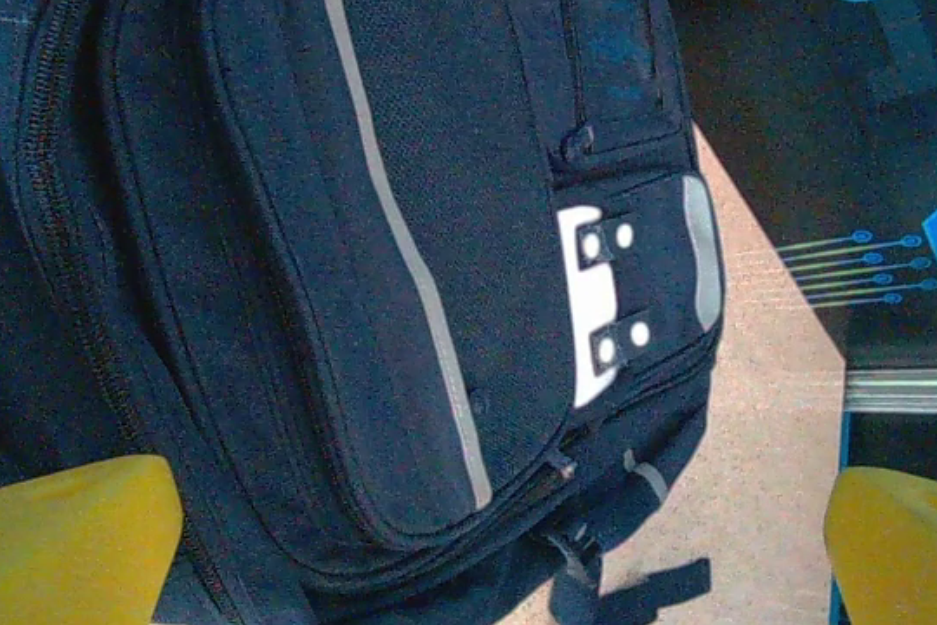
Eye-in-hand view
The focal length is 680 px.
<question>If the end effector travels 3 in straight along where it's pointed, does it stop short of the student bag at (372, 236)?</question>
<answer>Yes</answer>
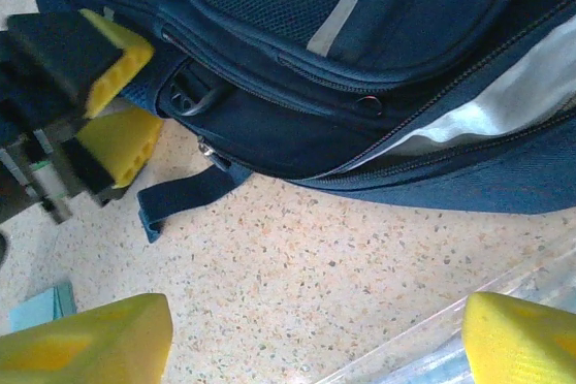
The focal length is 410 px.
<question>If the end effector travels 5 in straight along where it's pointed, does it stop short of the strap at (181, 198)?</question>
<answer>Yes</answer>
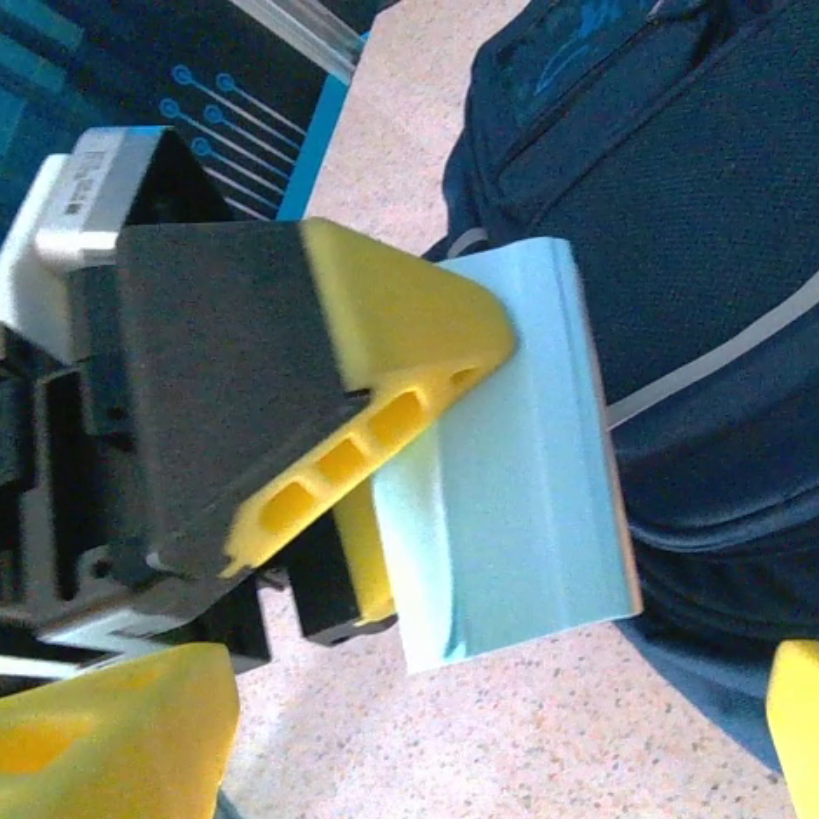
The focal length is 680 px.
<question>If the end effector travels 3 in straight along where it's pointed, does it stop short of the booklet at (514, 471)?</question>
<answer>No</answer>
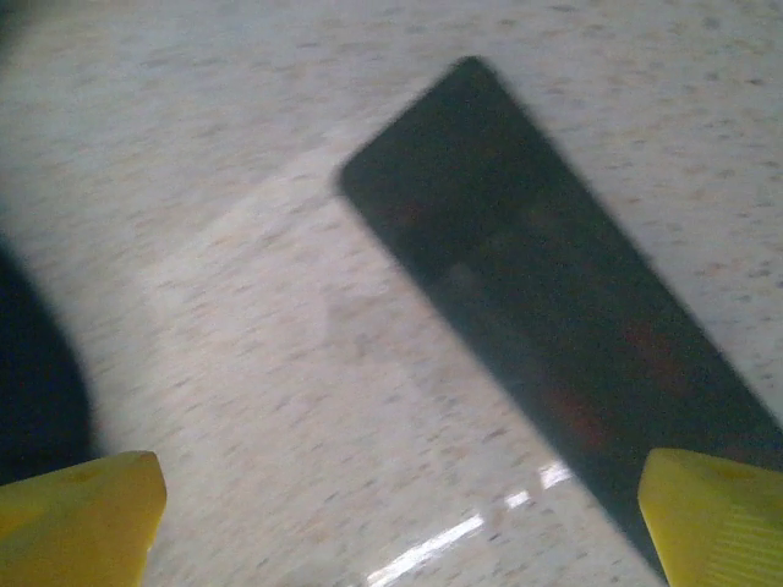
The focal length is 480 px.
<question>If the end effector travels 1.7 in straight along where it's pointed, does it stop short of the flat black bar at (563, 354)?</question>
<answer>Yes</answer>
